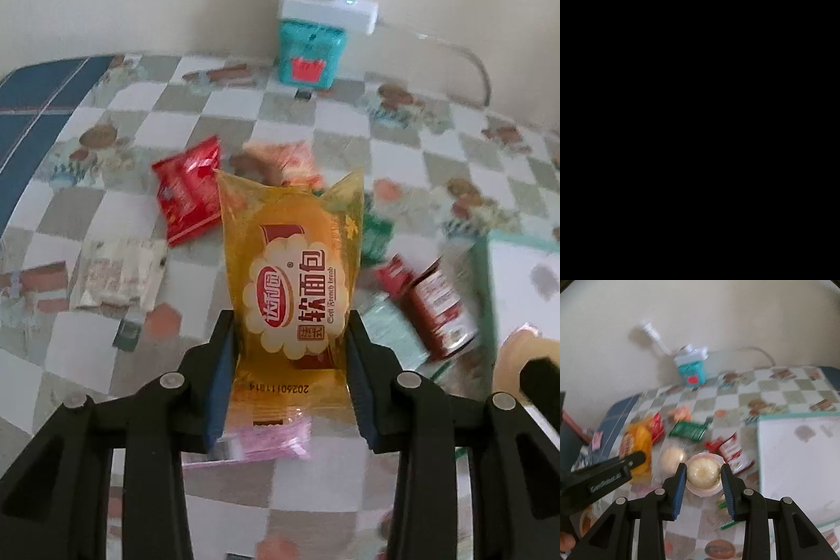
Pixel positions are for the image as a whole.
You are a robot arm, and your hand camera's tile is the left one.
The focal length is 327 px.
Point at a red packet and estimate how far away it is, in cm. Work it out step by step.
Location: (188, 195)
Endpoints: (184, 151), (203, 233)
Apparent size = √((203 - 184)² + (233 - 151)²) = 84 px
True size ≈ 7.2 cm
Distance = focal length · true size / apparent size = 327 · 7.2 / 84 = 28.0 cm
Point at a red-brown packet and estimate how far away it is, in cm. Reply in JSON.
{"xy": [441, 307], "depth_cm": 23.8}
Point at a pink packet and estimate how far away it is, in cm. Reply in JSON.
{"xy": [255, 442], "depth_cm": 17.3}
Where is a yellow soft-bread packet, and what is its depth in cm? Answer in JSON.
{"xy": [295, 275], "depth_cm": 10.5}
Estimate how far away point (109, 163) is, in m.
0.31
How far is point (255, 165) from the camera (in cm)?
32.4
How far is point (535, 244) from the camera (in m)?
0.28
